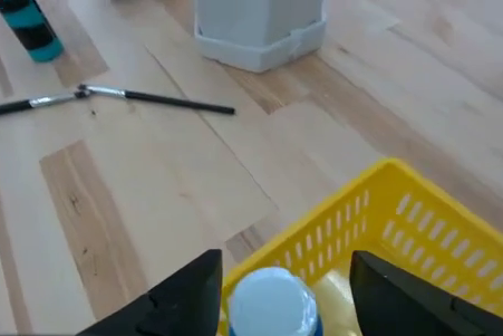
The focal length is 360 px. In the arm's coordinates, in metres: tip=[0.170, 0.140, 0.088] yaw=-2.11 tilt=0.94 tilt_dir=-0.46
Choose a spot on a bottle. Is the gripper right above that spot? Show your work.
Bottle: pixel (273, 318)
Spot straight below the gripper: (288, 276)
Gap right in the picture ≈ -0.005 m
Gap up in the picture ≈ -0.013 m
Picture right, in the arm's axes = (cos(yaw), sin(yaw)) = (cos(-2.11), sin(-2.11)) = (-0.513, -0.858)
Picture up, in the arm's axes = (-sin(yaw), cos(yaw)) = (0.858, -0.513)
Move = gap right × picture right + gap up × picture up = -0.005 × (-0.513, -0.858) + (-0.013) × (0.858, -0.513) = (-0.009, 0.011) m
New position = tip + move = (0.170, 0.140) + (-0.009, 0.011) = (0.161, 0.151) m
Distance to move = √((-0.009)² + 0.011²) = 0.014 m
Lined up (within 0.02 m)? 0.014 < 0.02, so yes
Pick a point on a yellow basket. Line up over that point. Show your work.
Yellow basket: pixel (455, 241)
Spot straight below the gripper: (288, 276)
Gap right in the picture ≈ 0.083 m
Gap up in the picture ≈ 0.037 m
Picture right, in the arm's axes = (cos(yaw), sin(yaw)) = (cos(-2.11), sin(-2.11)) = (-0.513, -0.858)
Picture up, in the arm's axes = (-sin(yaw), cos(yaw)) = (0.858, -0.513)
Move = gap right × picture right + gap up × picture up = 0.083 × (-0.513, -0.858) + 0.037 × (0.858, -0.513) = (-0.011, -0.090) m
New position = tip + move = (0.170, 0.140) + (-0.011, -0.090) = (0.159, 0.050) m
Distance to move = √((-0.011)² + (-0.090)²) = 0.091 m
Lined up before moving (within 0.02 m)? 0.091 ≥ 0.02, so no
